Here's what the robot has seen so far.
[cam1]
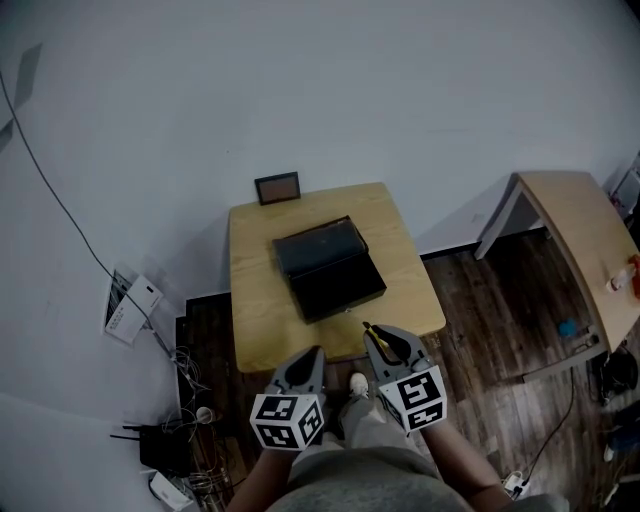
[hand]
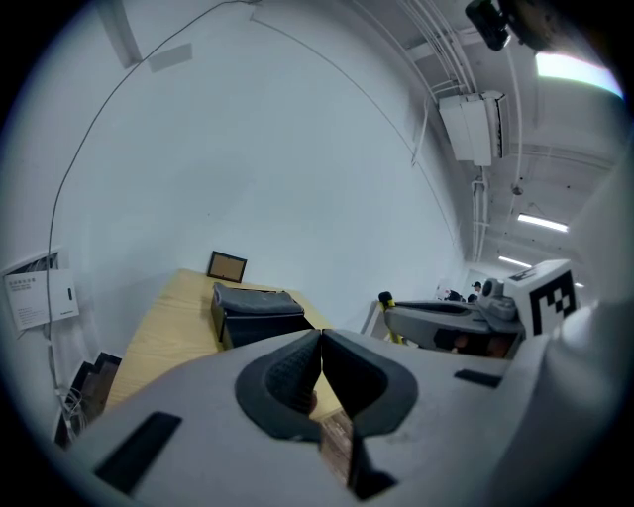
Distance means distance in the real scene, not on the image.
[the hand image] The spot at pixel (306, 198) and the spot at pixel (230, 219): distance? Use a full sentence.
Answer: The real-world distance between the spot at pixel (306, 198) and the spot at pixel (230, 219) is approximately 14 in.
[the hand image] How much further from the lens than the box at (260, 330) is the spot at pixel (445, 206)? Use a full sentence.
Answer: The difference in camera distance, the spot at pixel (445, 206) minus the box at (260, 330), is 59 in.
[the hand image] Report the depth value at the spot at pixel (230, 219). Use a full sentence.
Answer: The range from the camera to the spot at pixel (230, 219) is 22 in.
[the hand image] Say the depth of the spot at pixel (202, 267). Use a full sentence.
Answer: The estimated depth of the spot at pixel (202, 267) from the camera is 21 in.
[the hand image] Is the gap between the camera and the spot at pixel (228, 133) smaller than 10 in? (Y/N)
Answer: N.
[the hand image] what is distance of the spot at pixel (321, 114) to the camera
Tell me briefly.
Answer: The spot at pixel (321, 114) sits 25 in from the camera.
